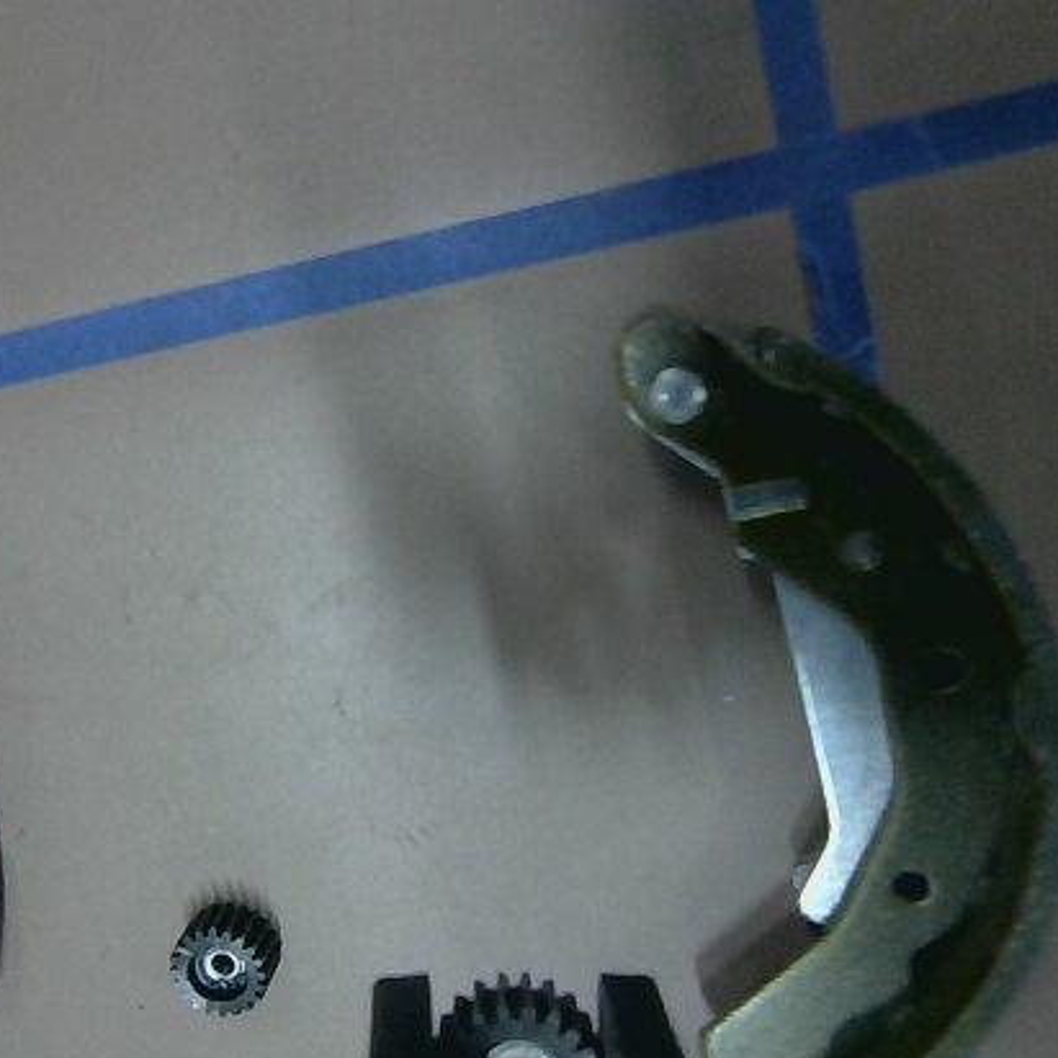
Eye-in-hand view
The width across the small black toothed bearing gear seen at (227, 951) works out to 0.02 meters.
